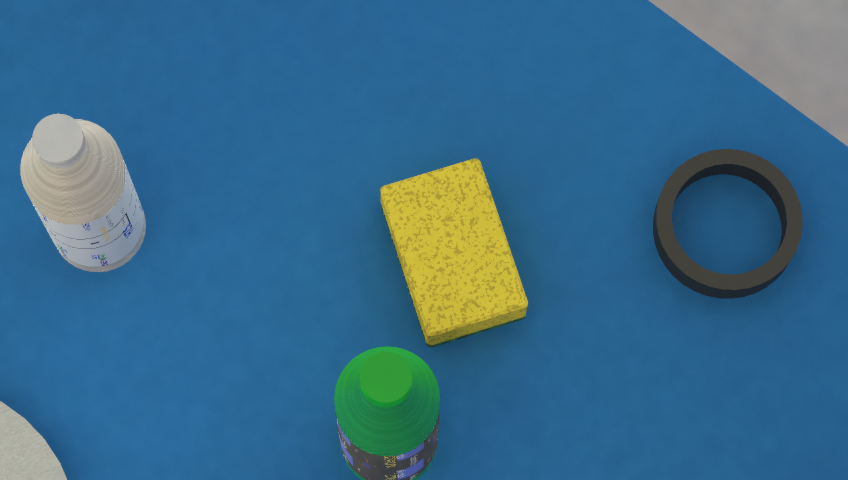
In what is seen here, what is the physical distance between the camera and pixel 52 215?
1.471 meters

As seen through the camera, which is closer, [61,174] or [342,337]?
[61,174]

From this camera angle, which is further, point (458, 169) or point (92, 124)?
point (458, 169)

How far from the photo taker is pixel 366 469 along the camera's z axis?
1506 millimetres

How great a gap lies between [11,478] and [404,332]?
0.895ft

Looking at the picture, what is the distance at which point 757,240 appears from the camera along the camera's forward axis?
63.14 inches

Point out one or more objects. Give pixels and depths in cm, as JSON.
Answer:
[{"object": "sponge", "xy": [453, 252], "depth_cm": 156.3}, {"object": "bottle", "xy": [83, 193], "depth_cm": 145.2}]

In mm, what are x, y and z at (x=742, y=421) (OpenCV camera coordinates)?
(209, 119, 1571)

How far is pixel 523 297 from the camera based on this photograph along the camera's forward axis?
1.555m

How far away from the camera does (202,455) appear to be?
1563 millimetres

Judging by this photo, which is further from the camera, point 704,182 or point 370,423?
point 704,182

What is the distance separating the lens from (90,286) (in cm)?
159.3

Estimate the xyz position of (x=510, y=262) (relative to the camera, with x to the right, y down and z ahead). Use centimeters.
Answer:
(5.6, 1.5, 156.2)

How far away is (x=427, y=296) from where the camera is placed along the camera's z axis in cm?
155.5

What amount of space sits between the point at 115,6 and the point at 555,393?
1.322ft

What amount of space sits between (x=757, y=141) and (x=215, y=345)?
0.390 metres

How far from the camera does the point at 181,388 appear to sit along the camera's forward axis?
1575 millimetres

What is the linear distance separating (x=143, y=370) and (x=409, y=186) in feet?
0.699
